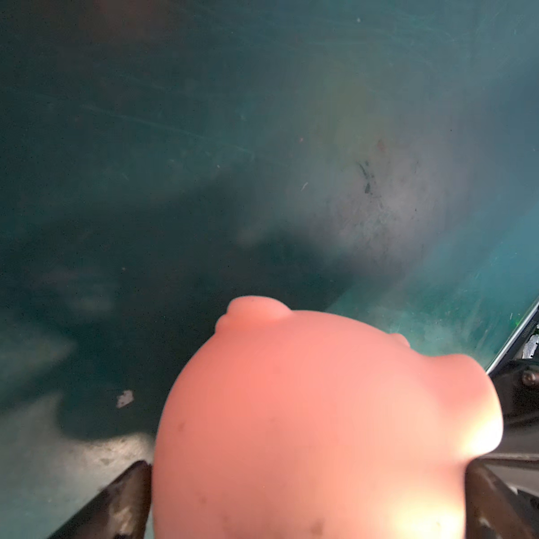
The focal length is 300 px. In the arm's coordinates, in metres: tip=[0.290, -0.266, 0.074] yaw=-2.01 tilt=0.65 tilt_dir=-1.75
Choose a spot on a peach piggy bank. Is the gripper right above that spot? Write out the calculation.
Peach piggy bank: at (322, 431)
Where the gripper would land: (304, 450)
Gap right in the image ≈ -0.005 m (as if seen from straight overhead; perspective puts the point's pixel right of the landing spot)
Gap up in the image ≈ 0.021 m
Image right, in the arm's axes = (cos(yaw), sin(yaw)) = (cos(-2.01), sin(-2.01)) = (-0.425, -0.905)
Image up, in the arm's axes = (-sin(yaw), cos(yaw)) = (0.905, -0.425)
Move = gap right × image right + gap up × image up = -0.005 × (-0.425, -0.905) + 0.021 × (0.905, -0.425) = (0.021, -0.004) m
Goal = tip + move = (0.290, -0.266) + (0.021, -0.004) = (0.311, -0.270) m
Length of the move = √(0.021² + (-0.004)²) = 0.021 m
Lined up (within 0.02 m)? 0.021 ≥ 0.02, so no
